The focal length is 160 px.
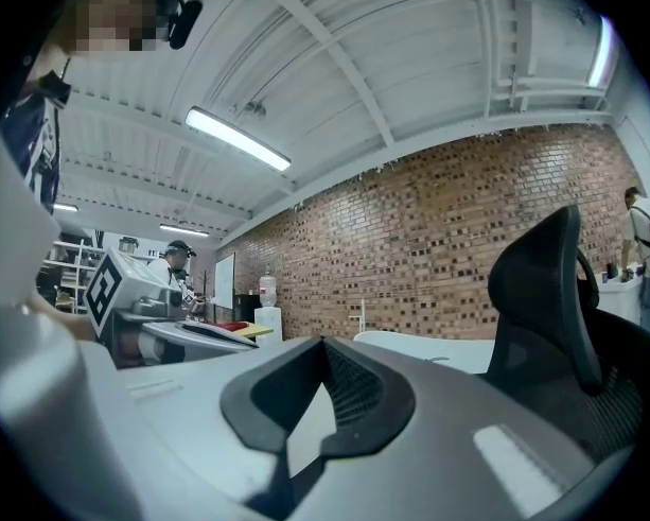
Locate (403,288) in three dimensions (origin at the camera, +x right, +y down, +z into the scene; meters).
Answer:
(0.719, 0.253, 1.370)

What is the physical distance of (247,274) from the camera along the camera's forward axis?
10.023ft

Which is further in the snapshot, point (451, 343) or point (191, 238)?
point (191, 238)

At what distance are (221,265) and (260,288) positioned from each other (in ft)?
3.71

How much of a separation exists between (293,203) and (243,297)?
172.4 cm

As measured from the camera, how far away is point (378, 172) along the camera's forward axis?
162.7cm

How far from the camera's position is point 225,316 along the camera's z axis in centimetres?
274.7

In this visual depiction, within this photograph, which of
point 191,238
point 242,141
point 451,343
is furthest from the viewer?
point 191,238

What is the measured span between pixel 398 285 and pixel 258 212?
296.6cm

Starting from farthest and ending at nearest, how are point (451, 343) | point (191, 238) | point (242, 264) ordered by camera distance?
point (191, 238)
point (242, 264)
point (451, 343)

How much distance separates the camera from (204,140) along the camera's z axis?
1.31 metres

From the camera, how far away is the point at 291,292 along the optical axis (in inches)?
87.95

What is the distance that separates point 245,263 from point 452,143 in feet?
12.50

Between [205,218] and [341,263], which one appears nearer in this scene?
[341,263]

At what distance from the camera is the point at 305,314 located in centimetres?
202.8

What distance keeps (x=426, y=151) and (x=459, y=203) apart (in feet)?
2.21

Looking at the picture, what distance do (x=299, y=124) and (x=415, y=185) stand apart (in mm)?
1393

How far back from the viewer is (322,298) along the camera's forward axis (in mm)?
1894

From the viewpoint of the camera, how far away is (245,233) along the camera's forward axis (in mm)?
3332

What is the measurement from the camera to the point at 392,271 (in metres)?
1.45

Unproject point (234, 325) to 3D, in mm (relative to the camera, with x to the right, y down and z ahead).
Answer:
(-866, 625, 1360)

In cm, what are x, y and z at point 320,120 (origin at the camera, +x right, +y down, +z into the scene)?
(-4.5, -151.9, 140.4)

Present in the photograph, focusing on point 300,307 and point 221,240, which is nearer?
point 300,307
